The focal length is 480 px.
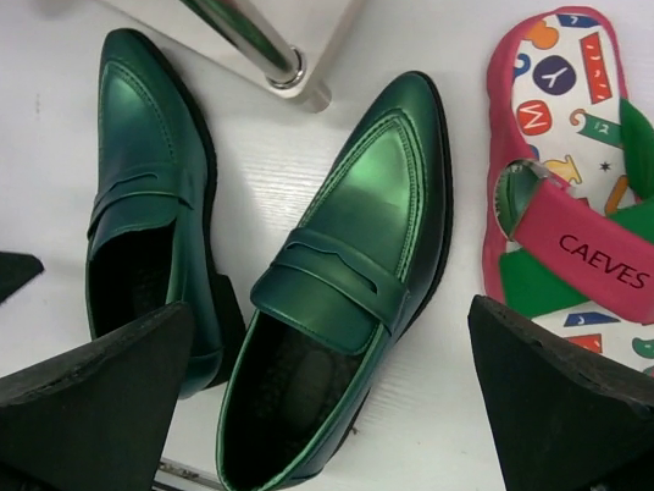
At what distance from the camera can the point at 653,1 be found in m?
0.317

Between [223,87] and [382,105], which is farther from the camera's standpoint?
[223,87]

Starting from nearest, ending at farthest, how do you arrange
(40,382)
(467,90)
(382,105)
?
(40,382) → (382,105) → (467,90)

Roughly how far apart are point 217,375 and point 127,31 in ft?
0.946

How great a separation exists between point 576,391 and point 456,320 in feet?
0.911

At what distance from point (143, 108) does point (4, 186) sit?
215mm

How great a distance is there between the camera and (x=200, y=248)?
0.353m

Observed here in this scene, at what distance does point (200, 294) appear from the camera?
34.4cm

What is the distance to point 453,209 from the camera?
346 mm

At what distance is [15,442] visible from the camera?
0.072 meters

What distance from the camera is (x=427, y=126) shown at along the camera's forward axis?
315 mm

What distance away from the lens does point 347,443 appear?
37.3 cm

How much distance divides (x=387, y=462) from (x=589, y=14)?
0.338 m

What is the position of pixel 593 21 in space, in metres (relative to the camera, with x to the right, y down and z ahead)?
(0.166, -0.139, 0.292)

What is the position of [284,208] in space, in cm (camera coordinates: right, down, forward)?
(-3.4, -3.0, 39.5)

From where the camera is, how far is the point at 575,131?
0.969 feet

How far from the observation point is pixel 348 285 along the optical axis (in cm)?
29.6

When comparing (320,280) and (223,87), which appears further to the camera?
(223,87)

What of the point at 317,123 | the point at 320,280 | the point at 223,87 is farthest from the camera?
the point at 223,87

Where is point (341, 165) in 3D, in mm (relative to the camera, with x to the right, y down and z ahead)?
(10, -54, 326)

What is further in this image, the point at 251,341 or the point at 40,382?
the point at 251,341

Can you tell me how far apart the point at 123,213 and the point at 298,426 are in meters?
0.191

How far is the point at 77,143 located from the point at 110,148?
110mm
